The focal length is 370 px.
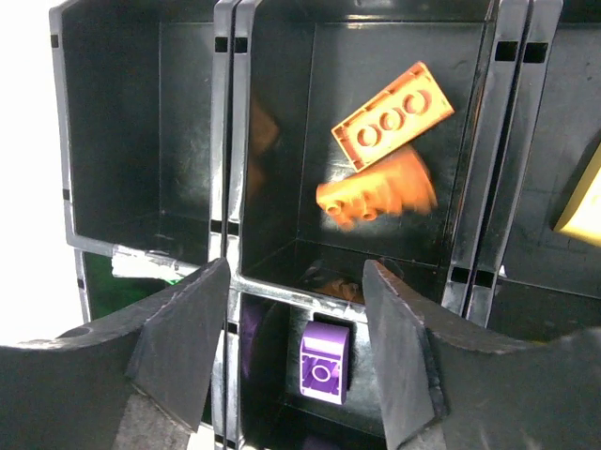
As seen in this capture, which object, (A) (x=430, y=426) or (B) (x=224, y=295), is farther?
(B) (x=224, y=295)

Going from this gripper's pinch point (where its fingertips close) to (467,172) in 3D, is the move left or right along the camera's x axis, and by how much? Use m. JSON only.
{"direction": "right", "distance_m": 0.070}

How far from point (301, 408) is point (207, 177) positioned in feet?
0.674

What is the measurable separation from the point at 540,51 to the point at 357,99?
113 mm

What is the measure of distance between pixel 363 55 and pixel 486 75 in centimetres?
10.2

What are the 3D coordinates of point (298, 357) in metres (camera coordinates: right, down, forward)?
(-0.008, 0.107, 0.291)

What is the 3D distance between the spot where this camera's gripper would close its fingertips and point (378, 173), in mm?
81

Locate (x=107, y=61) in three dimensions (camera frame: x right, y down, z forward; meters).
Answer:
(-0.127, -0.103, 0.232)

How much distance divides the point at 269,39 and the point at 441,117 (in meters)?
0.100

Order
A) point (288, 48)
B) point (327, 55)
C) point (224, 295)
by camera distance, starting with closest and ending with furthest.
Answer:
1. point (224, 295)
2. point (288, 48)
3. point (327, 55)

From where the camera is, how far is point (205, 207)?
285mm

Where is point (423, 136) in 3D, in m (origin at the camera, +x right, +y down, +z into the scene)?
(0.070, -0.052, 0.220)

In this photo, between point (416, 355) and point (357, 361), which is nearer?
point (416, 355)

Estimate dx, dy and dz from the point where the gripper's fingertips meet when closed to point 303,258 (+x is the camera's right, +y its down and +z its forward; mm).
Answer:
(3, 3, 80)

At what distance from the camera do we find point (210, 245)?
0.197m

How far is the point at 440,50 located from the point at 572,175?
0.100m

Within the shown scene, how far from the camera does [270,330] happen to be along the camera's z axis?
25.4 cm

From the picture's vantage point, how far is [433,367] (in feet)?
0.210

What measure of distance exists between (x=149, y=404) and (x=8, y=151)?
38.9 cm

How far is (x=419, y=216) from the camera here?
0.232 metres

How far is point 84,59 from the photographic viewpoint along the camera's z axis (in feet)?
0.715

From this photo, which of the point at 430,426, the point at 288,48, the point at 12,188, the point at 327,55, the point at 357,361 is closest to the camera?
the point at 430,426

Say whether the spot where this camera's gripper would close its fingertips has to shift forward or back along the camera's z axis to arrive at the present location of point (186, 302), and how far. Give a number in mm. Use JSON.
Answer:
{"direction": "back", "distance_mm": 49}

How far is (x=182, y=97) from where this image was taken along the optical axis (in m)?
0.270

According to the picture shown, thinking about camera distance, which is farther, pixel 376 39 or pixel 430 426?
pixel 376 39

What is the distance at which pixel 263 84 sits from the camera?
182 mm

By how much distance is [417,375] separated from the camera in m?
0.073
